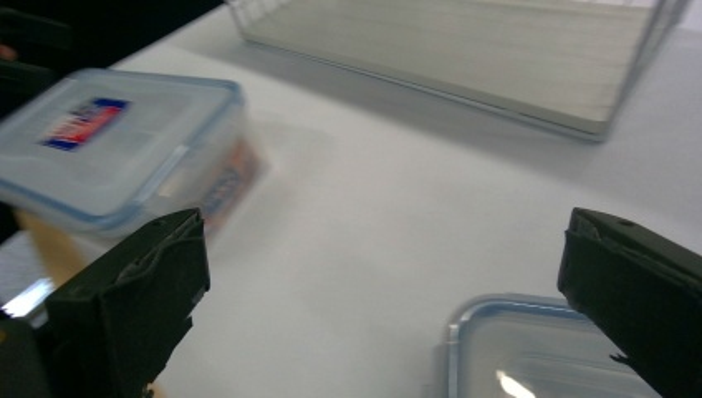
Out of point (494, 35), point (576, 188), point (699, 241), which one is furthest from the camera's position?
point (494, 35)

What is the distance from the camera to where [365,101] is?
0.31 meters

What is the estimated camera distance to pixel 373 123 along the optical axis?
291 mm

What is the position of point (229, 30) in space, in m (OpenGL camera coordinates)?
(-0.160, 0.222, -0.474)

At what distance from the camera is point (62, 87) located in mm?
291

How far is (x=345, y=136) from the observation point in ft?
0.94

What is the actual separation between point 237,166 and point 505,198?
177 millimetres

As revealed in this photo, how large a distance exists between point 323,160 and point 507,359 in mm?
178

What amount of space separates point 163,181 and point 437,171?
0.555ft

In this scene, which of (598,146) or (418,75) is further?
(418,75)

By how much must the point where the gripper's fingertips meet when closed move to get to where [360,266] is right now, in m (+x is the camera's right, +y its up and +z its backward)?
(-0.003, -0.033, -0.099)

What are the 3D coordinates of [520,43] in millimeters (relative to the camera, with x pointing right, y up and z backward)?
(138, 126, -291)

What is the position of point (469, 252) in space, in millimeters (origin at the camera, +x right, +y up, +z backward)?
(67, -30, -201)

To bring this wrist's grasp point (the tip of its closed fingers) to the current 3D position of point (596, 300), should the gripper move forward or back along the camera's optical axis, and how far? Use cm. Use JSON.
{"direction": "back", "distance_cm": 3.7}

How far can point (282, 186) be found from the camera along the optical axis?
0.875ft

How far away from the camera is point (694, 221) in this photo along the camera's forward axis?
184 millimetres

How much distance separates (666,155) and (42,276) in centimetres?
43.0

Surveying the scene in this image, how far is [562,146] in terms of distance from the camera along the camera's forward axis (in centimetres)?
23.4

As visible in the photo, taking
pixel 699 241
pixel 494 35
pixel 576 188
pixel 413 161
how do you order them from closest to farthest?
pixel 699 241 < pixel 576 188 < pixel 413 161 < pixel 494 35

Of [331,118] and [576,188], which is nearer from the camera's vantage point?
[576,188]

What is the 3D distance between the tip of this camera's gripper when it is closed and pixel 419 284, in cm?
9.7

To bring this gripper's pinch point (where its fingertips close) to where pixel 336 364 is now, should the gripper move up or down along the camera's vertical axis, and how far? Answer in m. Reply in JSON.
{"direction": "down", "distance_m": 0.076}

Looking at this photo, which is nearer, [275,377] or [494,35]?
[275,377]

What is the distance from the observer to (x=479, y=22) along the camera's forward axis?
1.069 ft

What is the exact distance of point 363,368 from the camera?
176mm

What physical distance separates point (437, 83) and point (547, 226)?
0.14 meters
